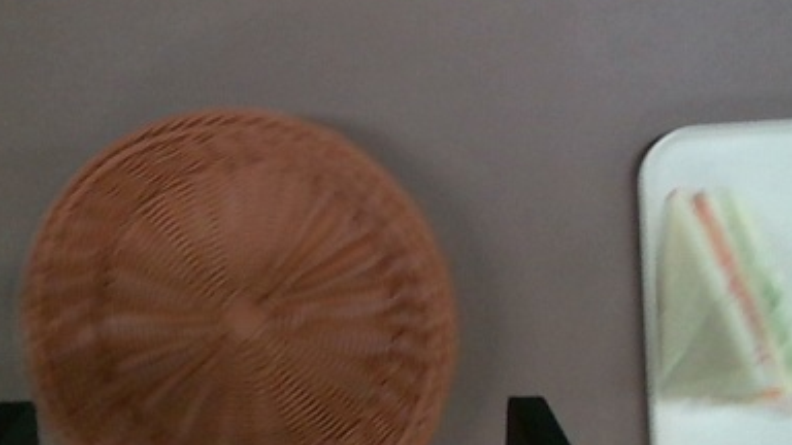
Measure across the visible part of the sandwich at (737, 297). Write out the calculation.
True span ≈ 14.2 cm
Edges: (737, 200), (737, 404)
Span in the image = 404 - 200 = 204 px
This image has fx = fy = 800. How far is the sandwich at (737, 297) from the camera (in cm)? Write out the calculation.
Distance = focal length · true span / span in the image = 800 · 14.2 / 204 = 55.7 cm
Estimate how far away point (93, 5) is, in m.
0.579
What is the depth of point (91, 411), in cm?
56.0
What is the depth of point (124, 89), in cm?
58.0
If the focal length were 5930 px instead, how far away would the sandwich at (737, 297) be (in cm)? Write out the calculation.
Distance = focal length · true span / span in the image = 5930 · 14.2 / 204 = 412.8 cm
